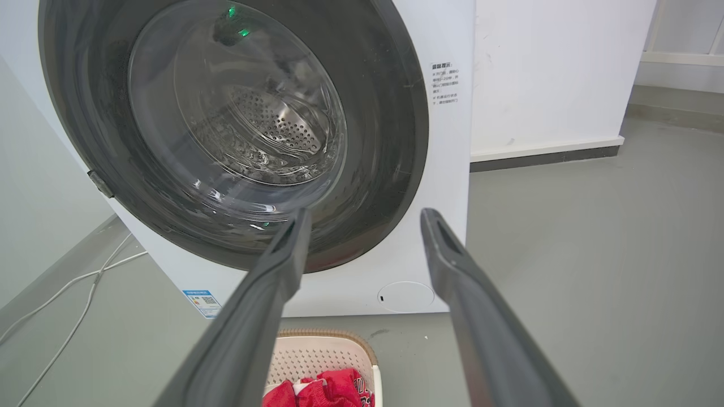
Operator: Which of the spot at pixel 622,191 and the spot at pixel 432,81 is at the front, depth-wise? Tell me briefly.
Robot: It's the spot at pixel 432,81.
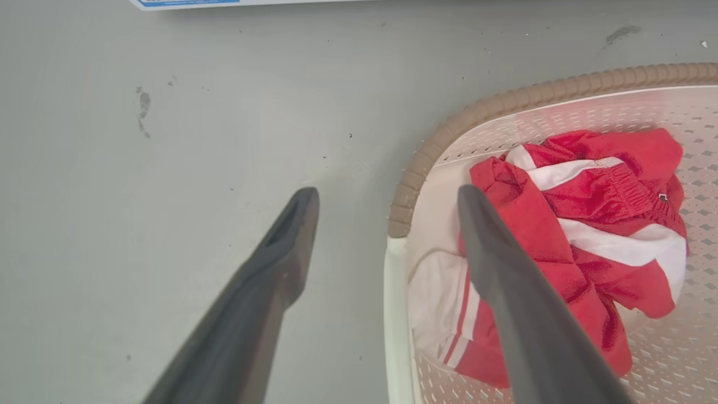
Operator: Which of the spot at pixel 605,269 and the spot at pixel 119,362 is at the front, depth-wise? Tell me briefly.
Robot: It's the spot at pixel 605,269.
